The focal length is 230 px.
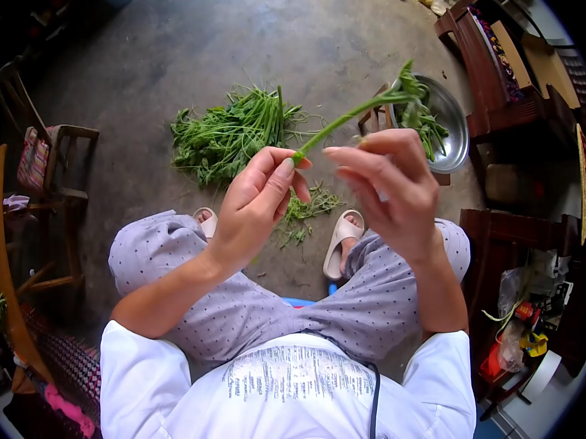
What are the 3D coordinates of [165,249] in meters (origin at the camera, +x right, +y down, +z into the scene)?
(-0.195, 0.046, 0.307)

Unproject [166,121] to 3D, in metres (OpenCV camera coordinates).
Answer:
(-0.487, -0.384, 0.718)

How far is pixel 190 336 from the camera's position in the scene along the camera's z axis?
32.0 centimetres

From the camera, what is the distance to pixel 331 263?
0.753 meters

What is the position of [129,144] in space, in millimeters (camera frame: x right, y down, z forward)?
(-667, -316, 715)

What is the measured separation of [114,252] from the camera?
0.260 meters

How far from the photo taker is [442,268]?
203 mm

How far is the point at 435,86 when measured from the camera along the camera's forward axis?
1.427ft

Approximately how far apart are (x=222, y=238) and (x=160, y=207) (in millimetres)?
728

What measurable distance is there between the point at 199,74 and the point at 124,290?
0.827 m

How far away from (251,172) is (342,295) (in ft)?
1.110

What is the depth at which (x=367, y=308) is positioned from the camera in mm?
376

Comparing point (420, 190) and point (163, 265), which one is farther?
point (163, 265)

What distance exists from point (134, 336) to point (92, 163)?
3.130 ft

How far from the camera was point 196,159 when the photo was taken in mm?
722

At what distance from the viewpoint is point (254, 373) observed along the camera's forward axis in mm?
228

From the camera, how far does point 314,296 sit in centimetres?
83.6

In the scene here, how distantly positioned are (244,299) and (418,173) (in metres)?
0.418

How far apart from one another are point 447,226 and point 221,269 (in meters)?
0.344
